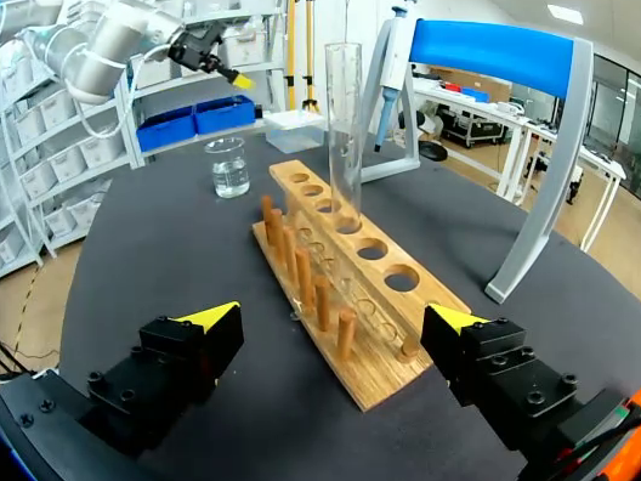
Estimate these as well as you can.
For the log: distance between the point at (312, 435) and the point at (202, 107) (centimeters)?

224.5cm.

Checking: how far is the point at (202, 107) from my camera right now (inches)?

69.0in.

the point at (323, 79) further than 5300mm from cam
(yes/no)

No.

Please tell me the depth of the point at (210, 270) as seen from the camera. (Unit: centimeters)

27.1cm.

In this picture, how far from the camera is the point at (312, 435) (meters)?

0.143m.

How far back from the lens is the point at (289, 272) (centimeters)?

23.9cm.

